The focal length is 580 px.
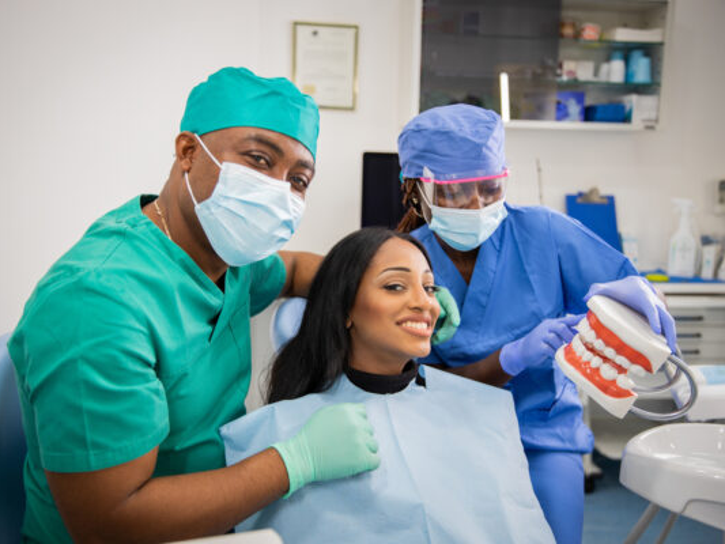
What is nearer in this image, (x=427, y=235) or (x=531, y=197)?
(x=427, y=235)

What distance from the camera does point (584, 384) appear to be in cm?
107

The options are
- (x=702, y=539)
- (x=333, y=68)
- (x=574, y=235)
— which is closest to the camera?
(x=574, y=235)

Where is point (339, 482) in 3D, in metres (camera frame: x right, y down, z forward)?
(-0.04, 0.39, 1.09)

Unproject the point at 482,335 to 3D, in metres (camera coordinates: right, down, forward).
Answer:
(0.31, 0.16, 1.50)

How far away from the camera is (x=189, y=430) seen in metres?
1.09

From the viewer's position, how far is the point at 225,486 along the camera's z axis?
93 centimetres

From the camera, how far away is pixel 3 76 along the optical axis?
8.26ft

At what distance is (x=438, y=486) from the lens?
1.14 meters

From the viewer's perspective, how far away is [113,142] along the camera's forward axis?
265cm

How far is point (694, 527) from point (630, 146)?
6.76 feet

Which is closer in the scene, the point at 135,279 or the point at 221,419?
the point at 135,279

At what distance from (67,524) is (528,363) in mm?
952

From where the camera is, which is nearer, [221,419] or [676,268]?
[221,419]

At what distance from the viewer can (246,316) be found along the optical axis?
1.34m

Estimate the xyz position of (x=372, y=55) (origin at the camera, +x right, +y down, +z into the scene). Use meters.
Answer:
(0.05, -1.17, 3.14)

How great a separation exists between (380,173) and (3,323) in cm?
190

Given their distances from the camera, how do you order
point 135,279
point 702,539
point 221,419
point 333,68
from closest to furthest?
1. point 135,279
2. point 221,419
3. point 702,539
4. point 333,68

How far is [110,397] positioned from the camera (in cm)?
85

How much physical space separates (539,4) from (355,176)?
1302 millimetres

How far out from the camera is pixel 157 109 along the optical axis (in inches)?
105

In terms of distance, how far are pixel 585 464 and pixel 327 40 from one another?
250 centimetres

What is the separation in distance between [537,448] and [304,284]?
28.1 inches
